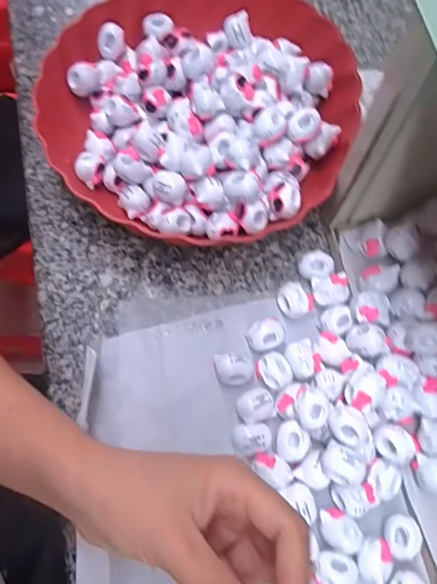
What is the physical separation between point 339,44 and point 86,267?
0.27m

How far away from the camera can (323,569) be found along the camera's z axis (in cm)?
26.4

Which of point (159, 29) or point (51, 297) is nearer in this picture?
point (51, 297)

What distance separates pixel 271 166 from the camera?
1.186ft

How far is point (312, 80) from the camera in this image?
400mm

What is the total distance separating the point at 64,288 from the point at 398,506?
0.899ft

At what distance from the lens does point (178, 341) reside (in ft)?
1.08

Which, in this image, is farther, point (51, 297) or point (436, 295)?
point (51, 297)

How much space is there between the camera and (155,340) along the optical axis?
1.076ft

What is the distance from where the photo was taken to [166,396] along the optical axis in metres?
0.32

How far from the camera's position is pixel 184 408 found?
31.7 cm

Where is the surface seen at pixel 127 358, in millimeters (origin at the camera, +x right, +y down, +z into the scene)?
(-66, 49, 324)

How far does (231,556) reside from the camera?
0.695 ft

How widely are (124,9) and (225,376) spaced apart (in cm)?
32.8

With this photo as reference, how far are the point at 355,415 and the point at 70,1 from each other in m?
0.48

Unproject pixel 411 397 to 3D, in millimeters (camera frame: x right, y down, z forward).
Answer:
(117, 66, 285)

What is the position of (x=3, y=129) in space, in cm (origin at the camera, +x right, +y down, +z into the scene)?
(-28.5, -21.1, 61.4)

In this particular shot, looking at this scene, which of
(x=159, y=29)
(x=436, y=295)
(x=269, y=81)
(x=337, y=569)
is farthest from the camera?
(x=159, y=29)

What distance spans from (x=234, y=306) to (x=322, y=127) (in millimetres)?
152

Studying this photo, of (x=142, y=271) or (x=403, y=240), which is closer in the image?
(x=403, y=240)

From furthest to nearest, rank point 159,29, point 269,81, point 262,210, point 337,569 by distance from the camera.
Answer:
point 159,29 → point 269,81 → point 262,210 → point 337,569

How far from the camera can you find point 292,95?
1.319ft

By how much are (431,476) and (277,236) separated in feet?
0.65
